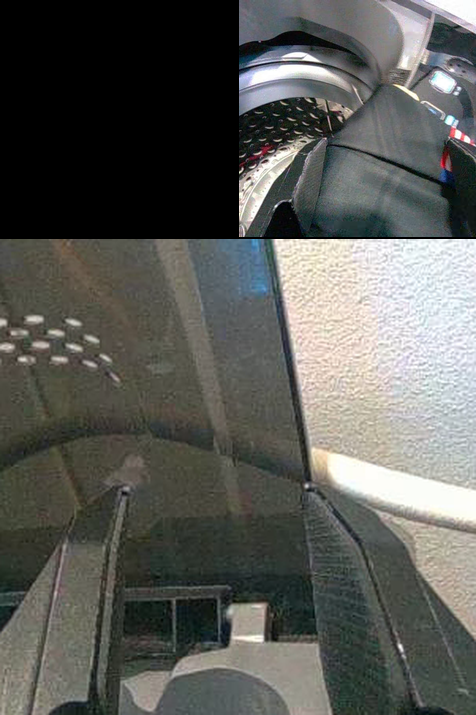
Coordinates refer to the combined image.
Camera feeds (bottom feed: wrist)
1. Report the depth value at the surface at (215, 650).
262 mm
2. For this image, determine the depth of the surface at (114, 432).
293 mm
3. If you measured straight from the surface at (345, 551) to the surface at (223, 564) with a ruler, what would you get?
198 mm
